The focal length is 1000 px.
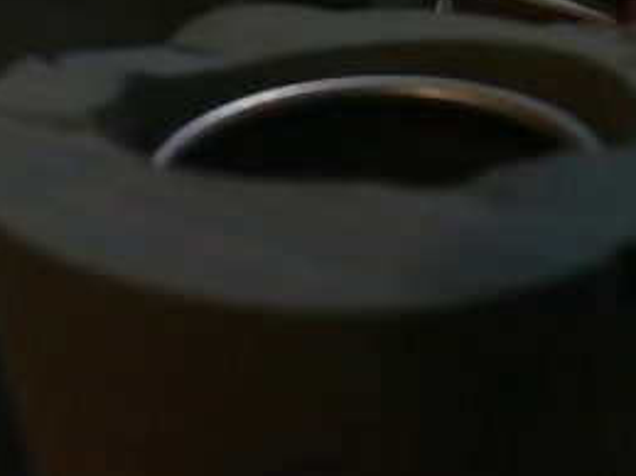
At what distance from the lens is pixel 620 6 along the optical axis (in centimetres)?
106.0

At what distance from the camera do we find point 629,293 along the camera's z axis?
5.5 centimetres

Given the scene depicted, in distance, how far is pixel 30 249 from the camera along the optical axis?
5.8cm

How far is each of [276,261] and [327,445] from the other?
0.42 inches

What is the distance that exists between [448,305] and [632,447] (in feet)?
0.056

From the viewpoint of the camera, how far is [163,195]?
60 mm

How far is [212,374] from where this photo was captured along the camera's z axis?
5.5 centimetres

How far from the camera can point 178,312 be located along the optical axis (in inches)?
2.12

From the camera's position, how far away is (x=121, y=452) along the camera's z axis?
60mm

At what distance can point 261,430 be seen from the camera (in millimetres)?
56

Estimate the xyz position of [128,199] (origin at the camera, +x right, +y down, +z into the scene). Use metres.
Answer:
(-0.012, -0.002, 0.060)

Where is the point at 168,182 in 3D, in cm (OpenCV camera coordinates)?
(-0.9, -0.3, 6.2)

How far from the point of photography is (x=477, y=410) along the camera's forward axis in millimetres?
55

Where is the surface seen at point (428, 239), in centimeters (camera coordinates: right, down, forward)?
(0.6, 0.0, 5.6)

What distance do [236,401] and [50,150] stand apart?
0.023 metres
